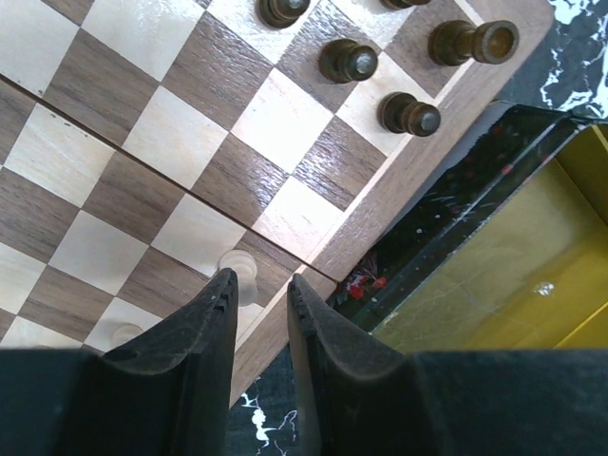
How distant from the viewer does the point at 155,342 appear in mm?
80

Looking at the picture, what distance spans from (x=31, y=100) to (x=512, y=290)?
26.8 cm

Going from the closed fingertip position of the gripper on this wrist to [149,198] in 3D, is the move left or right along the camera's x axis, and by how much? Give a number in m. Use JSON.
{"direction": "left", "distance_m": 0.046}

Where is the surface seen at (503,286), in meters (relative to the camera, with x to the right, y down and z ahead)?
(0.119, 0.035, 0.258)

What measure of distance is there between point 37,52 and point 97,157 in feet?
0.128

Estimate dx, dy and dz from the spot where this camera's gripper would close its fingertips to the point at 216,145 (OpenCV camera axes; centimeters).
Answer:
(-1.8, -5.1, 1.0)

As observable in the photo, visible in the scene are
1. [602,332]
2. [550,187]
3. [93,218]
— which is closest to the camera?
[93,218]

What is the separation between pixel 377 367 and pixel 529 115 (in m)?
0.159

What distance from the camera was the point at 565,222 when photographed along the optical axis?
249 millimetres

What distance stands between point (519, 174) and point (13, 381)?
17.8 cm

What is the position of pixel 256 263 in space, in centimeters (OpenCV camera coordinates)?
(-2.1, 1.6, 18.4)

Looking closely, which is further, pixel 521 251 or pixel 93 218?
pixel 521 251

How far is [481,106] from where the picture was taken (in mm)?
181

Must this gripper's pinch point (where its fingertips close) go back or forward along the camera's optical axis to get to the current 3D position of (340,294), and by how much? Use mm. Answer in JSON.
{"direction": "forward", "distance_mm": 56}

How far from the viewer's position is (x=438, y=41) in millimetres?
159

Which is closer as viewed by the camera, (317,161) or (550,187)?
(317,161)

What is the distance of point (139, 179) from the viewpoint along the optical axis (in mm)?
155

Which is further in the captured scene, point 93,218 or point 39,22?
point 93,218

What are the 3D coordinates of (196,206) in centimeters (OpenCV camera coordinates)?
(-4.4, -0.9, 16.6)

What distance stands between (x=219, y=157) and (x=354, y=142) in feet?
0.183

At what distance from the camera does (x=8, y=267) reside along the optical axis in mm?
156

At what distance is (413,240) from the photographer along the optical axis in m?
0.189

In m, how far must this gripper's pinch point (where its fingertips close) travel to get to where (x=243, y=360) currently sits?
0.075

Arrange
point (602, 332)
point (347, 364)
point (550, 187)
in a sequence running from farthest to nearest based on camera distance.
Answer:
1. point (602, 332)
2. point (550, 187)
3. point (347, 364)

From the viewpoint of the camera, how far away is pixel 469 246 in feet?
0.782

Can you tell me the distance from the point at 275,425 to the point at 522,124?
22.1 centimetres

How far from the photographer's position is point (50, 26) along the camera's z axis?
128 mm
